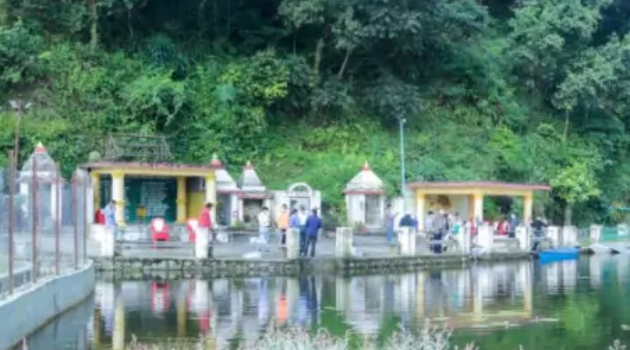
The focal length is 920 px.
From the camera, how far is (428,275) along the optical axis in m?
24.3

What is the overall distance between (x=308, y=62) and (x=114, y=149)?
1088 centimetres

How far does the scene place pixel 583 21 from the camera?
42284 mm

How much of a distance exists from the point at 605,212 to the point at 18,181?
30.1 m

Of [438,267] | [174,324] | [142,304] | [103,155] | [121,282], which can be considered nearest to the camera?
[174,324]

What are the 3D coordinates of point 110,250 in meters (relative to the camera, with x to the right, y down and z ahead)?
(-4.88, 1.82, 22.77)

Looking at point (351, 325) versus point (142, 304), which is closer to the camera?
point (351, 325)

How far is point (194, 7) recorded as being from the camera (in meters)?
42.3

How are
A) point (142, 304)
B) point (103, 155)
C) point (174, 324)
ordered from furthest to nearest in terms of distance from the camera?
point (103, 155), point (142, 304), point (174, 324)

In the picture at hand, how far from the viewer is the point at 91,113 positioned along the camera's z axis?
36.8 m

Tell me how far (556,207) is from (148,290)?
26433 millimetres

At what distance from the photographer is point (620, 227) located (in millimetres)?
39735

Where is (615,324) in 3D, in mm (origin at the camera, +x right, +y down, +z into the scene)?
(4617, 2295, 13799)

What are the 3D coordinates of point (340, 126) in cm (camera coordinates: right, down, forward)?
(115, -213, 4065)

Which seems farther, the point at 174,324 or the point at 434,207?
the point at 434,207

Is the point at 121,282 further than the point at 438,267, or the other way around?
the point at 438,267

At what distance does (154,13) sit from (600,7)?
828 inches

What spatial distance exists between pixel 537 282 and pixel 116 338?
12561 mm

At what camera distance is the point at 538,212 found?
38.8m

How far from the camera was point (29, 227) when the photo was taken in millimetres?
14327

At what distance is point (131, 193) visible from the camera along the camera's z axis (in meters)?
35.5

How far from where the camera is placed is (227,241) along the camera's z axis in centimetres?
3104

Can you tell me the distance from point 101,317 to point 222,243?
16.1 m
